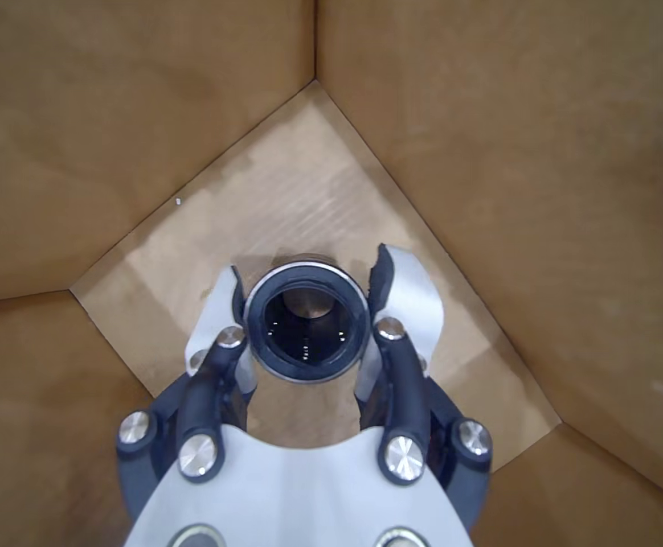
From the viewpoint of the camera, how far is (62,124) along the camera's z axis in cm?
7.4

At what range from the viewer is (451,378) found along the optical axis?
182 mm

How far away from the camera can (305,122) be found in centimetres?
16.5

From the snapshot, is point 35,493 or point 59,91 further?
point 35,493

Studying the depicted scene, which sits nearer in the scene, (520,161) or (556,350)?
(520,161)

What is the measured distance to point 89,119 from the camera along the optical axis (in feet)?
0.263

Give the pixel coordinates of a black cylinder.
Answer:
(309, 328)

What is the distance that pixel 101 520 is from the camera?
0.340 feet

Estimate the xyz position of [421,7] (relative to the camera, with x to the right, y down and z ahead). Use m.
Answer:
(0.025, -0.074, 0.071)

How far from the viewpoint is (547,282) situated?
0.363 ft

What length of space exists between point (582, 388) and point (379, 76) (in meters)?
0.180

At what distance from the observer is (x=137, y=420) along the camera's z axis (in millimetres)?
68

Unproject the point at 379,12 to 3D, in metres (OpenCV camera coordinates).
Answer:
(0.016, -0.087, 0.086)

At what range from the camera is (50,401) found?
0.116 metres

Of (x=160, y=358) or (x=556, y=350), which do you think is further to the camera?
(x=160, y=358)

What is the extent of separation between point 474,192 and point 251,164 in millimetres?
125

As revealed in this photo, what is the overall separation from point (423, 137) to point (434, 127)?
1.0 cm

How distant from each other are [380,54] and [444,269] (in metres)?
0.123
